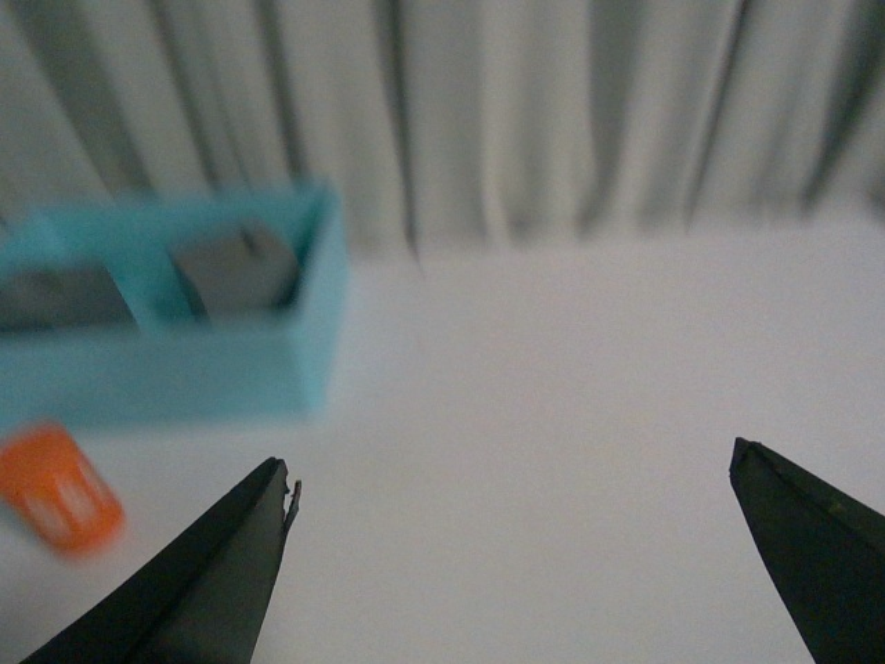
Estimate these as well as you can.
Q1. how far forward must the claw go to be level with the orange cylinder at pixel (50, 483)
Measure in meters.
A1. 0.157 meters

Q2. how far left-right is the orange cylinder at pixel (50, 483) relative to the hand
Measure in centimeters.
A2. left by 23.8 centimeters

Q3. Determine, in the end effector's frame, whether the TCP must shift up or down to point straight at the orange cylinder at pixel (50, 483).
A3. down

